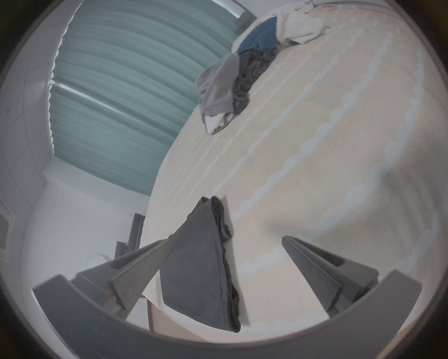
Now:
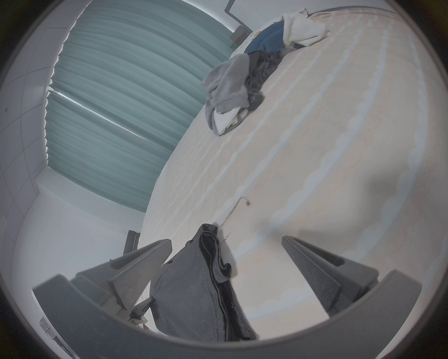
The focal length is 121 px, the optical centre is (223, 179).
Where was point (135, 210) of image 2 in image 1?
[141, 194]
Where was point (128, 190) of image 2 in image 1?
[134, 175]
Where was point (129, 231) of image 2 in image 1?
[135, 214]
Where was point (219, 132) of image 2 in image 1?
[209, 132]
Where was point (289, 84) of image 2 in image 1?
[271, 90]
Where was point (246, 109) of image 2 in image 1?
[231, 113]
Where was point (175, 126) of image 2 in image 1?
[178, 113]
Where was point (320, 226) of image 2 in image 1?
[255, 230]
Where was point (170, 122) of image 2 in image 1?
[173, 109]
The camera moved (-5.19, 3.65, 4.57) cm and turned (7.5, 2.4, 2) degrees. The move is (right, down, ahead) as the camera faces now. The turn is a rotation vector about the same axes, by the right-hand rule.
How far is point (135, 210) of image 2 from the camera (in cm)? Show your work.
Same point in image 1: (141, 194)
Lens distortion: too large to triangulate
Depth by eye ≈ 218.8 cm
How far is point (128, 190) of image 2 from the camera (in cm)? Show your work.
Same point in image 1: (134, 175)
Lens distortion: too large to triangulate
Depth by eye ≈ 188.0 cm
